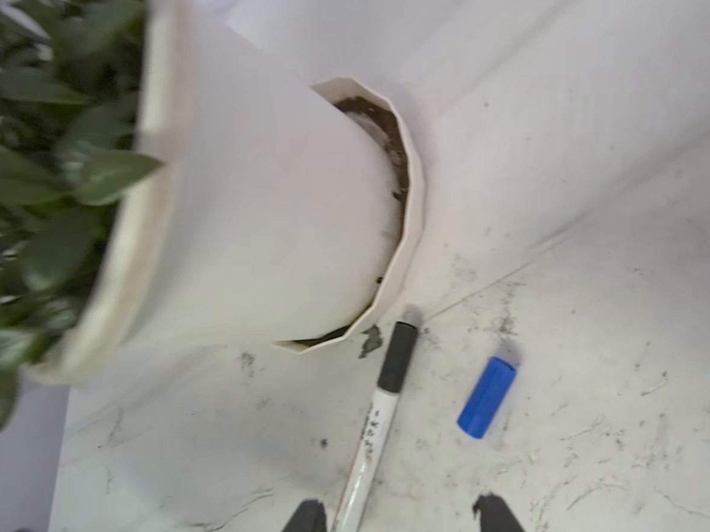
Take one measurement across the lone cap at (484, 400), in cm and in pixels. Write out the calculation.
Actual span ≈ 3.6 cm
Edge pixels: (467, 434), (506, 361)
Span in the image = √((506 − 467)² + (434 − 361)²) = 83 px
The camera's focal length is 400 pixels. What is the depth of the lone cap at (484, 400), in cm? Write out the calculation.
Depth = focal length × actual span ÷ span in the image = 400 × 3.6 ÷ 83 = 17.3 cm
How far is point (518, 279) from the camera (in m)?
0.190
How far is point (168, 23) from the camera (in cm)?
11.2
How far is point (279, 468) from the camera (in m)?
0.276
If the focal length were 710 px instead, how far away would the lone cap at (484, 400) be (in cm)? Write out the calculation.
Depth = focal length × actual span ÷ span in the image = 710 × 3.6 ÷ 83 = 30.8 cm
